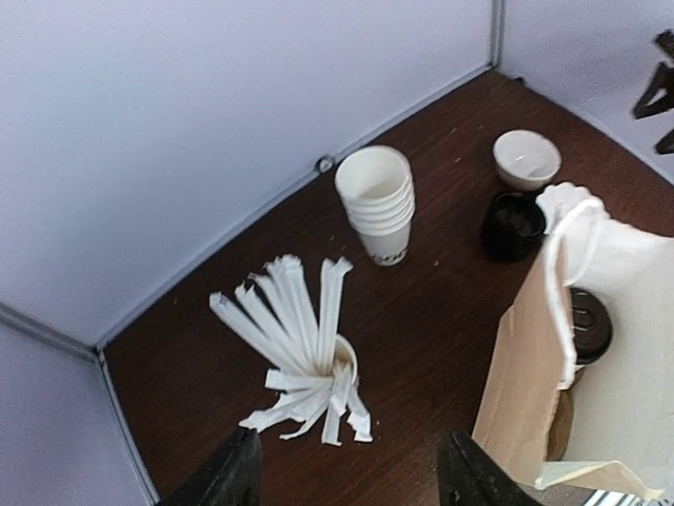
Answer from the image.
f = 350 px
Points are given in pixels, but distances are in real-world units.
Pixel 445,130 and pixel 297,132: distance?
11.8 inches
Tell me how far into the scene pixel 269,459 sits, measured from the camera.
17.3 inches
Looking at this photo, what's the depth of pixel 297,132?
24.1 inches
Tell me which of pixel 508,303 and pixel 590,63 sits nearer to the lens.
Pixel 508,303
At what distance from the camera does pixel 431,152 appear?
25.4 inches
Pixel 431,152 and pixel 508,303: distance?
12.8 inches
